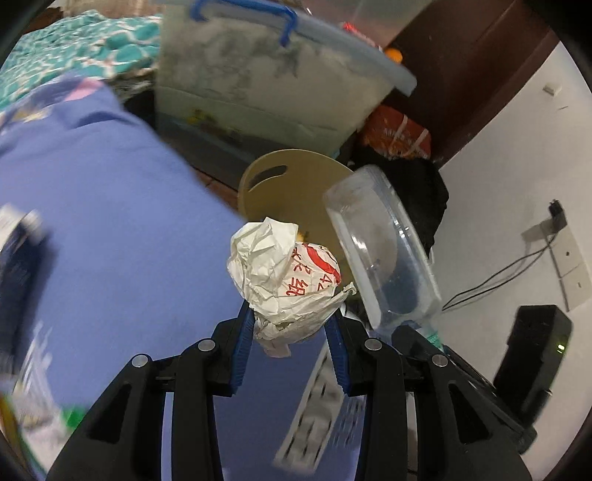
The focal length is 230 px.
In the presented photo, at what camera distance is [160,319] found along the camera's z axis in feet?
0.42

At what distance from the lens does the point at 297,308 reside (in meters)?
0.09

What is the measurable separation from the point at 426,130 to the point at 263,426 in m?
1.11

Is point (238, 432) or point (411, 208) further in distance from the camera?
point (411, 208)

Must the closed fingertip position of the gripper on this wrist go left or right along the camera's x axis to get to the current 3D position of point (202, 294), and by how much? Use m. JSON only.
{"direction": "left", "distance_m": 0.060}

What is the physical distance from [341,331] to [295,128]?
32.0 cm

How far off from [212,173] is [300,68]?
0.993 feet

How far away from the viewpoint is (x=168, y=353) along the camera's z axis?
11.9 centimetres

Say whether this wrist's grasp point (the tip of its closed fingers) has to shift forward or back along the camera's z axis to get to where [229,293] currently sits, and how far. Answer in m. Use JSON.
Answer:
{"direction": "forward", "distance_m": 0.022}

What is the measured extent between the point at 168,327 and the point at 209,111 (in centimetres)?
35.8

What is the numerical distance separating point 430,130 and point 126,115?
1.22 meters

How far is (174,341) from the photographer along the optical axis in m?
0.12

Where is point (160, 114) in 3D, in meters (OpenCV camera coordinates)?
(-0.278, -0.288, 0.364)

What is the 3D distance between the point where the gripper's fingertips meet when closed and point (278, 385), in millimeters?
60

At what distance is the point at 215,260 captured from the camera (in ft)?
0.52

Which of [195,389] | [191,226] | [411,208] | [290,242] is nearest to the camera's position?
[195,389]

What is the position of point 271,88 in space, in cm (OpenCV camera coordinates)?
(-2.7, -23.0, 26.8)

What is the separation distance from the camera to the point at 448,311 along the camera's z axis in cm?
55.8

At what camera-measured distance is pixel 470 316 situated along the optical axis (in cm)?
47.0

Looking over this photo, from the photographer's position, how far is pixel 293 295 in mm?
93

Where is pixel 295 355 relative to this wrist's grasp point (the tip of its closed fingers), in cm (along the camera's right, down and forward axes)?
(0.4, 4.2, 2.1)

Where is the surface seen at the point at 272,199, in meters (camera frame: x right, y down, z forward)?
(-0.027, -0.077, 0.349)

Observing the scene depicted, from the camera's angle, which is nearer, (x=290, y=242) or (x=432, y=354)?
(x=432, y=354)

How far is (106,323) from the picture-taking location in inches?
4.25

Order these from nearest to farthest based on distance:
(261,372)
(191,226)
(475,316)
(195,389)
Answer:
(195,389) → (261,372) → (191,226) → (475,316)

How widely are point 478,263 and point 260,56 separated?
74.9 centimetres

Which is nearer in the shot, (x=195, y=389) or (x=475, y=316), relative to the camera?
(x=195, y=389)
